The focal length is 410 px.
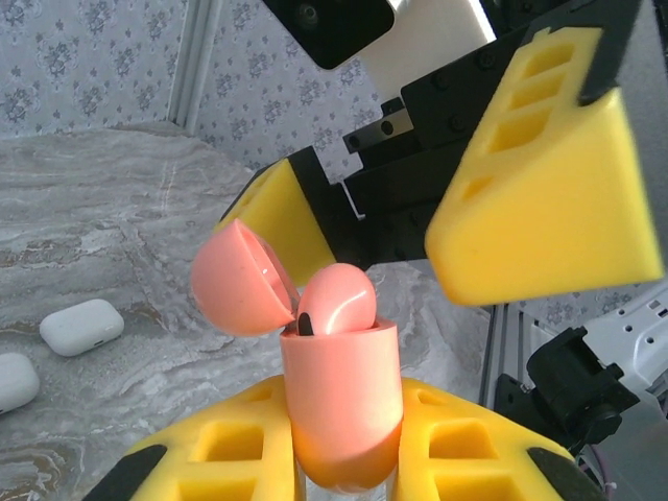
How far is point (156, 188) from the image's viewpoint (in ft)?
1.954

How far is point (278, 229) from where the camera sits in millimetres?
164

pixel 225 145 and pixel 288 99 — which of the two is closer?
pixel 288 99

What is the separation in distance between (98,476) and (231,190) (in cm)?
47.1

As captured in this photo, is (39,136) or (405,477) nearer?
(405,477)

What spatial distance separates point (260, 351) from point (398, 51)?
350mm

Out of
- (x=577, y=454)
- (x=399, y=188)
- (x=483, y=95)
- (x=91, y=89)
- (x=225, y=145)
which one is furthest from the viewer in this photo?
(x=225, y=145)

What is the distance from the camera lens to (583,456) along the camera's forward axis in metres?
0.492

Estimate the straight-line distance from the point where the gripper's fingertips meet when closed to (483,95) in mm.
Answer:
101

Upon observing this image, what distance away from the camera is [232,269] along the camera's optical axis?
0.085 m

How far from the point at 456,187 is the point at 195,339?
0.385 m

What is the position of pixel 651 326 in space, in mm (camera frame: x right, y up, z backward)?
(276, -66, -357)

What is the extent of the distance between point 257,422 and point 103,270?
43.1 cm

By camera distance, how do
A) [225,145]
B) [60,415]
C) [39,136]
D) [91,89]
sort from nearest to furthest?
[60,415] → [39,136] → [91,89] → [225,145]

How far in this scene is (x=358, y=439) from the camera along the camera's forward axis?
0.219 ft

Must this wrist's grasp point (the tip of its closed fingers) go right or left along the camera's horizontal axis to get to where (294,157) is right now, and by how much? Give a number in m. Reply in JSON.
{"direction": "left", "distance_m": 0.020}

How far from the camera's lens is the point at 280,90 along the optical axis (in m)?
0.767

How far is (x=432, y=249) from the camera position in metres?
0.071

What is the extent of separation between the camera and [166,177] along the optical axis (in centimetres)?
63.1

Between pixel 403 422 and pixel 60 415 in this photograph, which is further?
pixel 60 415

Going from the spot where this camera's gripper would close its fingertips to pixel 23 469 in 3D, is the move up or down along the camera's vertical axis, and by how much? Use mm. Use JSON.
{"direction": "down", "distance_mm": 110}

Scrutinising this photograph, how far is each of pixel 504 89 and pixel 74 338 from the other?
37.3cm

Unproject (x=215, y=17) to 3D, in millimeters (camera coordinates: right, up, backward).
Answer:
(-231, 437, -759)

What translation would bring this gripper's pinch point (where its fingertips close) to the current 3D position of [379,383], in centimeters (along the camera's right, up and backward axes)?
(0.5, 1.3, 2.5)

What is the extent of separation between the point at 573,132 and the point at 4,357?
38.4 centimetres

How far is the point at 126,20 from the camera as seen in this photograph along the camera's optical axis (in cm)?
64.7

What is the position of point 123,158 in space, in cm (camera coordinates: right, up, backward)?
(-33.2, 14.4, -62.7)
